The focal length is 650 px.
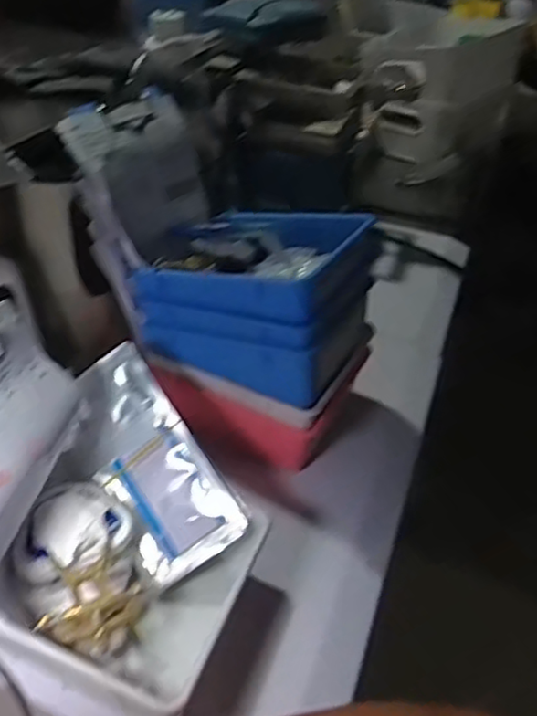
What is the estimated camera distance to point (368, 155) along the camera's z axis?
3.947 ft

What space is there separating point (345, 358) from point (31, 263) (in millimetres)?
325

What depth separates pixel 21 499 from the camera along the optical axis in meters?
0.40

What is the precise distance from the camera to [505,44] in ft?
3.75

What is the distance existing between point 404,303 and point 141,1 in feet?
2.50

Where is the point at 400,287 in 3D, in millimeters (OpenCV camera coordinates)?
(162, -88, 812)

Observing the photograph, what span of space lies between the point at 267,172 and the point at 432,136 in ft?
1.32

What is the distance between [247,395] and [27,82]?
0.42m

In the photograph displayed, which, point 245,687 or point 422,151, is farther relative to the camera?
point 422,151

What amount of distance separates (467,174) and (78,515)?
111.5 centimetres

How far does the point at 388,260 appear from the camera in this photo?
0.90m

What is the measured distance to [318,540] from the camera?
20.85 inches

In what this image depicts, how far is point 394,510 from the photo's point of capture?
0.58m

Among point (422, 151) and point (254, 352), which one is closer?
point (254, 352)

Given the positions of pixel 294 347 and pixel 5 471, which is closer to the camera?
pixel 5 471

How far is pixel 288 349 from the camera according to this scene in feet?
1.67

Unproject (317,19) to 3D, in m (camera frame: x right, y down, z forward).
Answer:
(0.064, -0.446, 0.838)

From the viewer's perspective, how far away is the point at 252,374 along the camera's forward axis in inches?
21.13

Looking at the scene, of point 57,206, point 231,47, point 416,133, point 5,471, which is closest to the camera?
point 5,471

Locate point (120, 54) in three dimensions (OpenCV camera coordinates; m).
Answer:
(-0.162, -0.333, 0.684)

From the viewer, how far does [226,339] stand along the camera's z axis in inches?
20.80

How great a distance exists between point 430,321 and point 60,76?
0.50m

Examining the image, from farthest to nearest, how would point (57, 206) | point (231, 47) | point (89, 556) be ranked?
point (231, 47)
point (57, 206)
point (89, 556)
